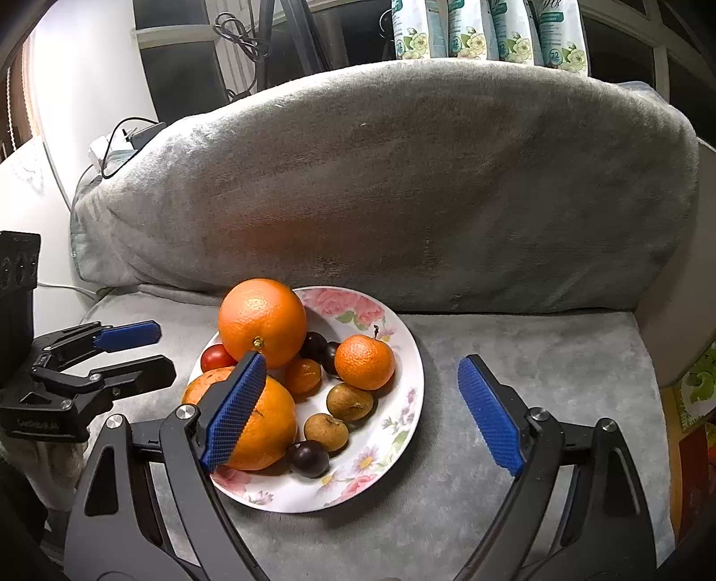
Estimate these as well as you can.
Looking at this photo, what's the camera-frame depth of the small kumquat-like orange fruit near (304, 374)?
18.4 cm
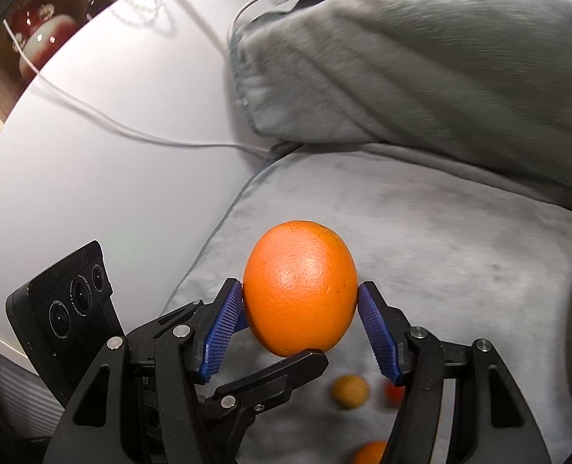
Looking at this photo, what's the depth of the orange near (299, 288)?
10.2 cm
